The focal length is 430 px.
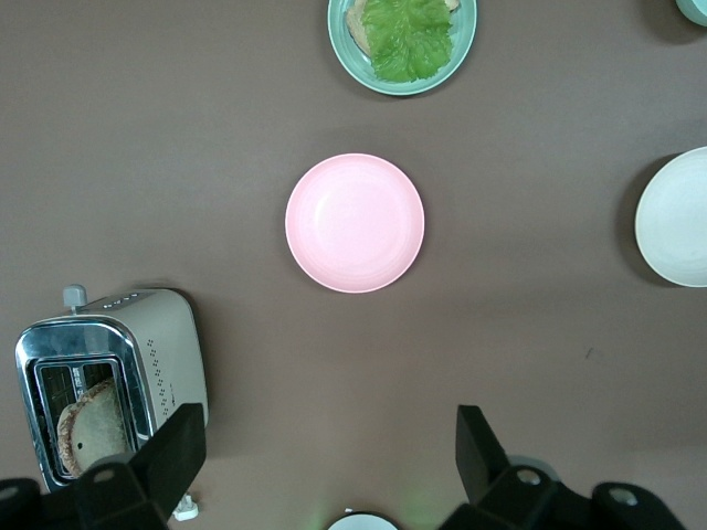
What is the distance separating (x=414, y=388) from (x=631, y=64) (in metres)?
0.562

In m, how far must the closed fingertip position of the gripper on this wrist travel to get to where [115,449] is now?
0.480

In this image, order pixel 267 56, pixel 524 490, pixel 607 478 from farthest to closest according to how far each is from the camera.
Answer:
pixel 607 478 → pixel 267 56 → pixel 524 490

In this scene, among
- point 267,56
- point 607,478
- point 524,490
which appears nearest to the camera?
point 524,490

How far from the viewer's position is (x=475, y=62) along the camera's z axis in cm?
59.6

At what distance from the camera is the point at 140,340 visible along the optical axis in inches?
20.17

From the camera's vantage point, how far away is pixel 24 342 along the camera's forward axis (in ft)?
1.627

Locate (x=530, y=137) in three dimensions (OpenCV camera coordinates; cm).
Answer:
(24.9, -19.0, 61.0)

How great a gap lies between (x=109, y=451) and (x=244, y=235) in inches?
12.94

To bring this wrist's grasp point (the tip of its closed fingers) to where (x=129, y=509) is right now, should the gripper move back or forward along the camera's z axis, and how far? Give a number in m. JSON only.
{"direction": "back", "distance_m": 0.075}

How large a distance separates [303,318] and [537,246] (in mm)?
370

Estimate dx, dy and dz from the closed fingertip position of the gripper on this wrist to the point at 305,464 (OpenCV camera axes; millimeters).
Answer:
(-75, 261, 543)

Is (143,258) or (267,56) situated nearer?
(267,56)

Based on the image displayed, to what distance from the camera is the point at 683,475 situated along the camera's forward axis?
0.688 m

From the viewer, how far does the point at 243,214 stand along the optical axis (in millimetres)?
644

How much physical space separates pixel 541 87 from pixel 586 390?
1.519 ft

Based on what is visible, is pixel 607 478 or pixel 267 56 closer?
pixel 267 56

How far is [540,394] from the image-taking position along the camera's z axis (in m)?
0.673

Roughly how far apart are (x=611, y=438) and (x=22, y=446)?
3.197 ft

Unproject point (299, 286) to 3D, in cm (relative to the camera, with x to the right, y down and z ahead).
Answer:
(-8.8, 2.6, 65.9)

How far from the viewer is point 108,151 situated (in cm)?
63.3

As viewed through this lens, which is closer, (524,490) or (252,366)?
(524,490)

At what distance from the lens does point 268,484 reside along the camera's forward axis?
0.716 metres

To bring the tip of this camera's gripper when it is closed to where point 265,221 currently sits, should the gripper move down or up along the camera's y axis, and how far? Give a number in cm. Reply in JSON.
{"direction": "up", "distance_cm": 13.5}

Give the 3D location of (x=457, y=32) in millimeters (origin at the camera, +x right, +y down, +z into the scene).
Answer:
(137, -323, 578)

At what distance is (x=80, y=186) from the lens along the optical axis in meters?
0.643

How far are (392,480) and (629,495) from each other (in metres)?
0.682
